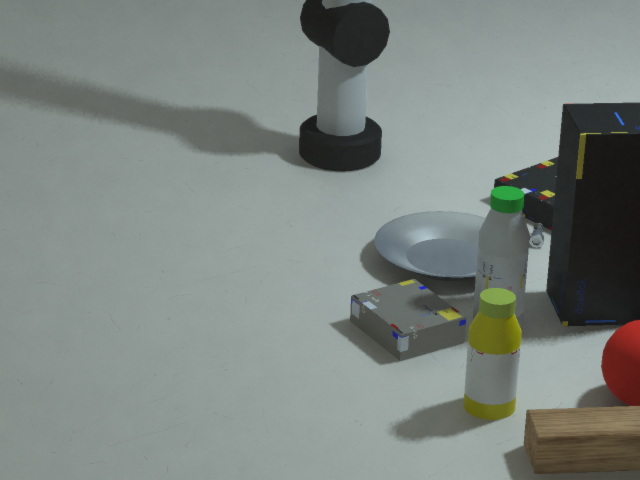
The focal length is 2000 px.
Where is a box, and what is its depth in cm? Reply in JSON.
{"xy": [407, 319], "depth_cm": 179.3}
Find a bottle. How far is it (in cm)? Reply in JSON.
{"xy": [493, 357], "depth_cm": 167.0}
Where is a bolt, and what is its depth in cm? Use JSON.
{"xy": [537, 236], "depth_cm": 198.5}
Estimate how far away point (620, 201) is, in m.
1.796
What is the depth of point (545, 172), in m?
2.091
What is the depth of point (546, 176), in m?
2.082
